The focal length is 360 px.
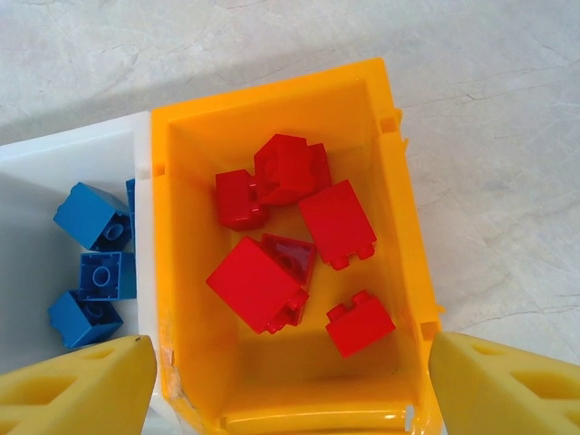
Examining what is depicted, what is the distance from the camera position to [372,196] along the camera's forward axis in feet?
0.73

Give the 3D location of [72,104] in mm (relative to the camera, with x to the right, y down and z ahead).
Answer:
(-180, -97, 299)

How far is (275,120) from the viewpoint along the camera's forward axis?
0.18 meters

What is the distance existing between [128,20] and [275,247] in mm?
244

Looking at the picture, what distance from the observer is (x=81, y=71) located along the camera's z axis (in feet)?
1.00

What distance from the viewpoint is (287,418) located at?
174mm

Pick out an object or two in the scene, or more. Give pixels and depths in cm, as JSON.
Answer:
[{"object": "orange-yellow bin", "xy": [195, 362], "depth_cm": 17.5}]

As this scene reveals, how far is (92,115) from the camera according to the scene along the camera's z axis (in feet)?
0.96

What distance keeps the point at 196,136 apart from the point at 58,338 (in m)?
0.17

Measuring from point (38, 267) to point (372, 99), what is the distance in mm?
232

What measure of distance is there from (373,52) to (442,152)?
0.09 metres

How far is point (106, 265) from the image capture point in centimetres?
23.7

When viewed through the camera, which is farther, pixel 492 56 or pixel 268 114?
pixel 492 56

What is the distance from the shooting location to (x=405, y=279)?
147mm

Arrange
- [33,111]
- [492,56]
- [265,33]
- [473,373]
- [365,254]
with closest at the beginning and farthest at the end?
[473,373] → [365,254] → [492,56] → [265,33] → [33,111]

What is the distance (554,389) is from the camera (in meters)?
0.07

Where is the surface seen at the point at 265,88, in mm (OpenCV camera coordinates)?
(-10, -65, 176)

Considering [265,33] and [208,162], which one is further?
[265,33]
